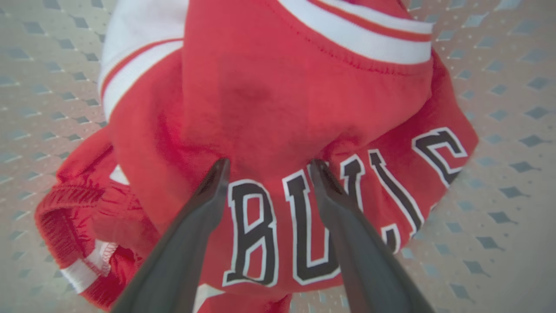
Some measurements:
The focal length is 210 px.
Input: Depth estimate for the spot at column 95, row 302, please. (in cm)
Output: Approximately 13.2 cm.
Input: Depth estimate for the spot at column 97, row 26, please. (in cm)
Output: Approximately 11.2 cm.
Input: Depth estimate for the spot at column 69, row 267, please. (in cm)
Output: Approximately 13.6 cm.
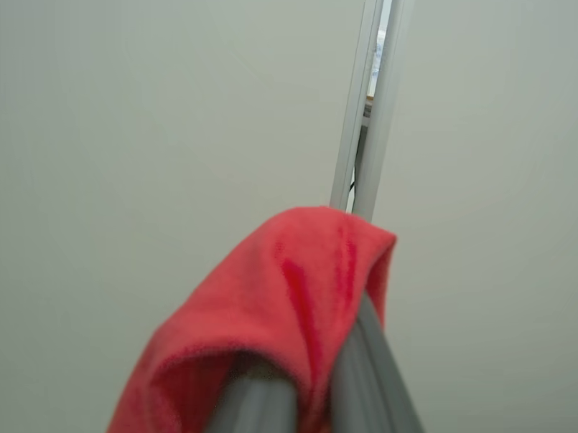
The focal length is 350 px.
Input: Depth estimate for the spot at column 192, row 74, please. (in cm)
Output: Approximately 53.9 cm.
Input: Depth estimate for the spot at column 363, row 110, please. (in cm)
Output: Approximately 57.3 cm.
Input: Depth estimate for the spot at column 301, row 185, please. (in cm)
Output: Approximately 58.4 cm.
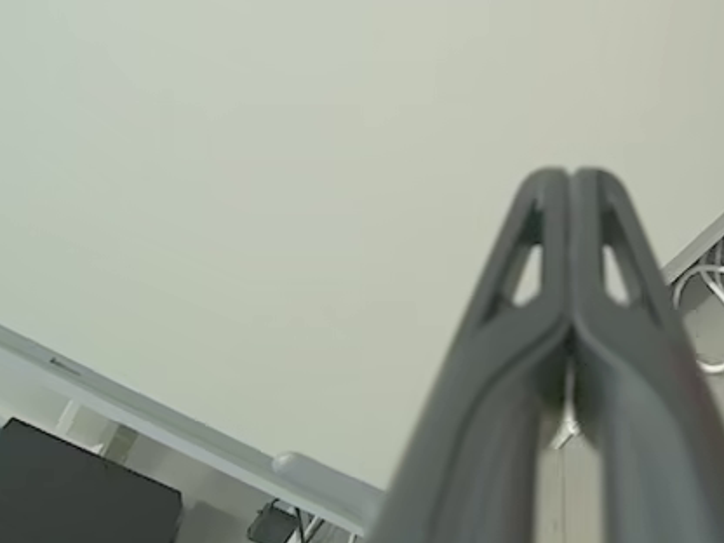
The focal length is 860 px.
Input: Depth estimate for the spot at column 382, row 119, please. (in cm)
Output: Approximately 78.1 cm.
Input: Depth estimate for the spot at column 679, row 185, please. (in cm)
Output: Approximately 77.8 cm.
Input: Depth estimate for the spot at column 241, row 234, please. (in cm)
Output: Approximately 88.3 cm.
